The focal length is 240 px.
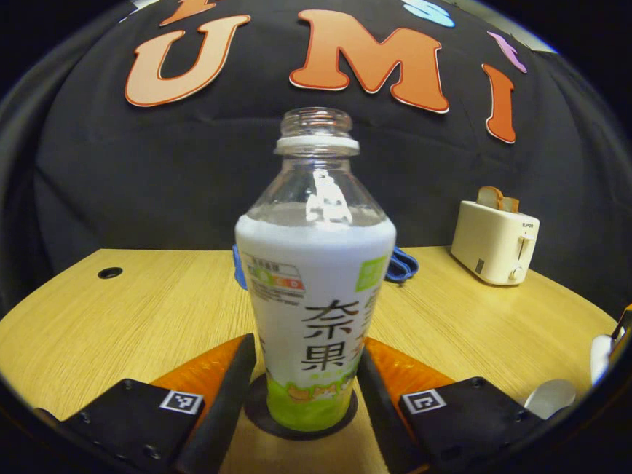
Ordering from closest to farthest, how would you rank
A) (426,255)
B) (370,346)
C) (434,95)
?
(370,346) → (434,95) → (426,255)

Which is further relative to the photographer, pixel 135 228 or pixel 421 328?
pixel 135 228

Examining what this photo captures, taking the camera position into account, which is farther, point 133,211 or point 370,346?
point 133,211

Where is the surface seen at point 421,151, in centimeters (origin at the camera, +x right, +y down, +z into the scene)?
(23.6, -21.4, 44.9)

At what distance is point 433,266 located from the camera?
477 mm

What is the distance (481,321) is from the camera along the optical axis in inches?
11.64

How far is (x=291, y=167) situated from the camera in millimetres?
89

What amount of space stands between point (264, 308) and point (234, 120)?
0.416 meters

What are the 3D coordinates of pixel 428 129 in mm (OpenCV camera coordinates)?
(254, -269, 425)

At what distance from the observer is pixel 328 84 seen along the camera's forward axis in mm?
362

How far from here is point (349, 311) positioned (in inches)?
3.37

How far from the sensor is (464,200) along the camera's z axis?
517 mm

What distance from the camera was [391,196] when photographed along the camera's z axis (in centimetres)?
49.5

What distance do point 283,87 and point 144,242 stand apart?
0.484 m

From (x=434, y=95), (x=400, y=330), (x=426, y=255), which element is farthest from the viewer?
(x=426, y=255)

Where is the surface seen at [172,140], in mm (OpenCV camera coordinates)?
(-277, -218, 358)

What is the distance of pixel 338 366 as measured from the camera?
0.099m

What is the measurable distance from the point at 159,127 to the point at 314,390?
52.4 centimetres

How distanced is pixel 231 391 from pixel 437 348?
260 mm

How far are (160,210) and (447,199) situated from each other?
0.660 meters

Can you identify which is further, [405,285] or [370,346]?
[405,285]

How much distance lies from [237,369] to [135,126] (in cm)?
52.9

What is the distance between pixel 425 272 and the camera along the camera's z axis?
446 mm
